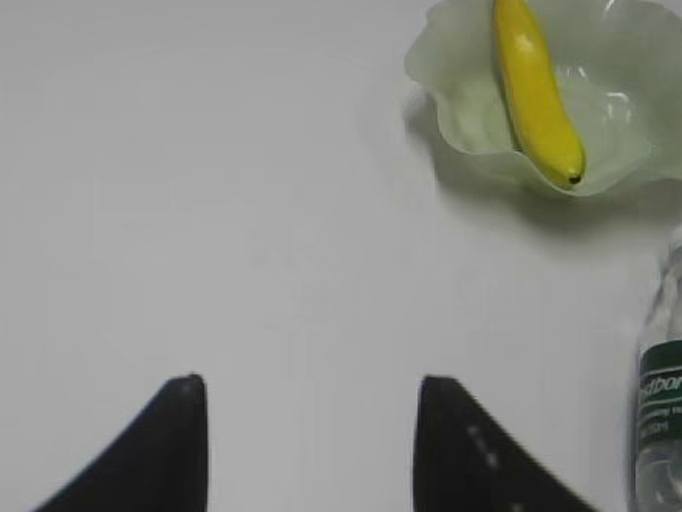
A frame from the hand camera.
Prompt: Along the viewing direction, how far away is point (223,44)?
Options: 280 mm | 585 mm
Response: 585 mm

Prompt: Relative to the camera, is point (512,305) nearer than point (405,498)?
Options: No | Yes
Response: No

Prompt: From this vantage point, how far off is point (362,92)?
Options: 555 mm | 255 mm
Response: 555 mm

Prompt: Please give distance of point (293,511) from point (362,92).
Options: 712 mm | 208 mm | 314 mm | 472 mm
Response: 314 mm

Prompt: Estimate how far from the lens point (293,511) is.
Options: 210 mm | 353 mm | 592 mm
Response: 353 mm

Prompt: please estimate depth for point (637,39)
Options: 315 mm | 960 mm | 550 mm
Response: 550 mm

Prompt: distance from camera to point (453,27)?
Options: 292 mm | 159 mm | 538 mm
Response: 538 mm

